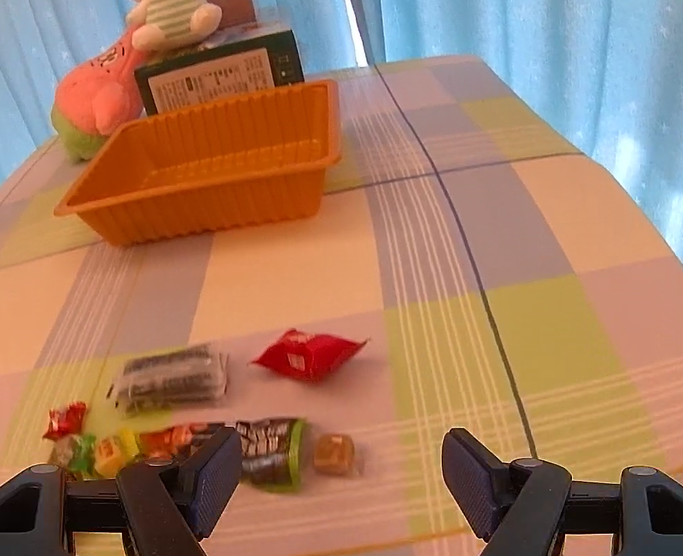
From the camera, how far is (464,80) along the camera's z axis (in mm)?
695

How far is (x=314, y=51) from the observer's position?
32.65 inches

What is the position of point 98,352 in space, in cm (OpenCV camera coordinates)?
(-19.4, 5.7, 38.0)

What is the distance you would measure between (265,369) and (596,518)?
0.280 m

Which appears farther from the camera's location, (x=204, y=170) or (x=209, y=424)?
(x=204, y=170)

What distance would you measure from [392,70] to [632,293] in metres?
0.557

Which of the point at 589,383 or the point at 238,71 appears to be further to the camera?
the point at 238,71

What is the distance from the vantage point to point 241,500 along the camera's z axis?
0.876 feet

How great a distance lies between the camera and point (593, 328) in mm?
319

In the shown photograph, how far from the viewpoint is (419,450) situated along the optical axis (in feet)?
0.904

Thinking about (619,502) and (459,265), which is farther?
(459,265)

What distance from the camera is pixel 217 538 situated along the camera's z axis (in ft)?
0.819

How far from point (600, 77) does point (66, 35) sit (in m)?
1.041

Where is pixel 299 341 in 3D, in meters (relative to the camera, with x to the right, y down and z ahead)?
(-0.025, 0.038, 0.313)

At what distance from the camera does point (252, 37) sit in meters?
0.566

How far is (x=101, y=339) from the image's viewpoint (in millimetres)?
391

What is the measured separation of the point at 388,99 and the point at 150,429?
0.521 m

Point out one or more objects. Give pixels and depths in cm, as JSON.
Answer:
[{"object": "green-ended packet", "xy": [267, 451], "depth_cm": 26.9}, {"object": "box", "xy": [219, 81], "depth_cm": 59.0}]
